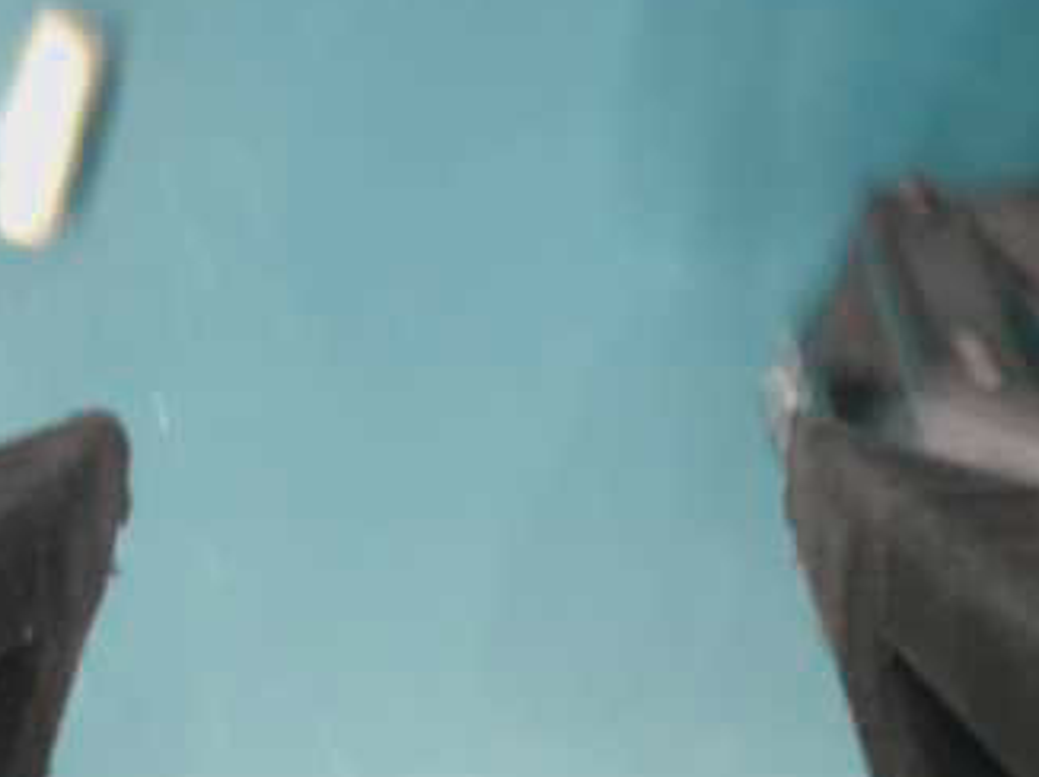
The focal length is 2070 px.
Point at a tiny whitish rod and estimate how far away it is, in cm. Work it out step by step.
Position in the image: (49, 122)
Opposite edges: (10, 240), (73, 13)
Size in pixels = √((73 - 10)² + (240 - 13)²) = 236 px
Physical size ≈ 3.1 cm
Distance from the camera = focal length × physical size / size in pixels = 2070 × 3.1 / 236 = 27.2 cm
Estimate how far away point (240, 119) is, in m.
0.280
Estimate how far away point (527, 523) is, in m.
0.296
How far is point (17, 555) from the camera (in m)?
0.129
